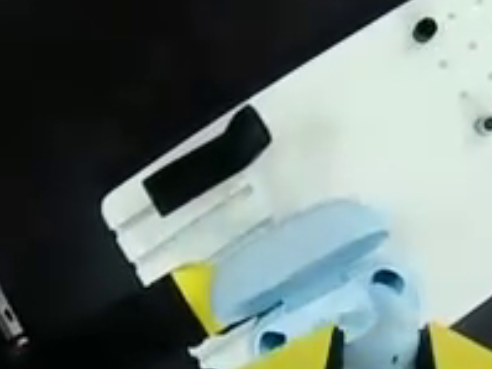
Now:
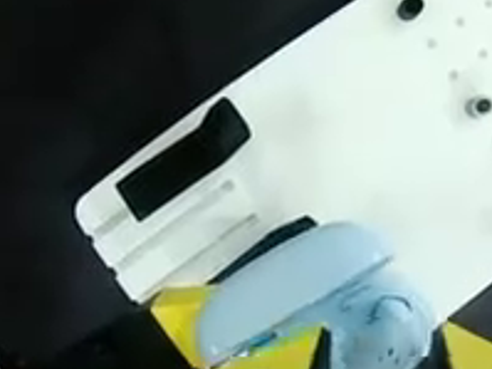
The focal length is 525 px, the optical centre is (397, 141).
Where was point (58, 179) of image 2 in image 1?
[86, 176]
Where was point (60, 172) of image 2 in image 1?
[88, 170]
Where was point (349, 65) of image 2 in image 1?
[366, 82]
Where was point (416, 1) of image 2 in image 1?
[430, 24]
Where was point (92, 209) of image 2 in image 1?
[118, 205]
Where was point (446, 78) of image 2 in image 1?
[456, 97]
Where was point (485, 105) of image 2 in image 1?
out of view
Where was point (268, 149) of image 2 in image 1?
[286, 157]
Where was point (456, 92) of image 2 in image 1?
[465, 111]
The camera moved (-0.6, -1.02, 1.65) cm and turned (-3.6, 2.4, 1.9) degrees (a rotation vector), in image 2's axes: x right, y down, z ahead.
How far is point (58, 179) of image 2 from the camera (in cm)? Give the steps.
In image 1: (86, 176)
Lens distortion: too large to triangulate
Depth ≈ 22.9 cm
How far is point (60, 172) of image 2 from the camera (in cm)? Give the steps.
In image 1: (88, 170)
Lens distortion: too large to triangulate
Depth ≈ 22.9 cm
